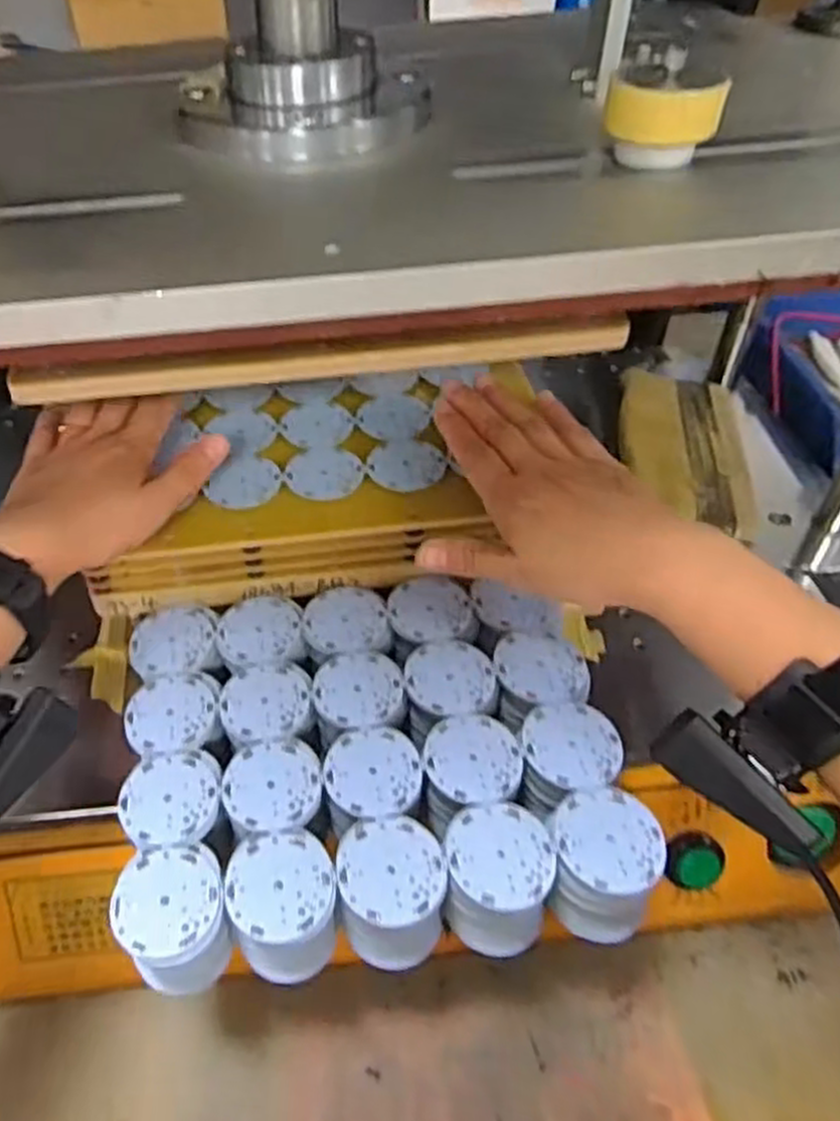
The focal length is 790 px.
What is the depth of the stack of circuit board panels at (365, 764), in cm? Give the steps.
Edge pixels: (116, 813), (655, 816)
Actual size ≈ 28.3 cm
Size in pixels = √((655 − 116)² + (816 − 813)²) = 539 px
Depth = focal length × actual size ÷ size in pixels = 790 × 28.3 ÷ 539 = 41.5 cm
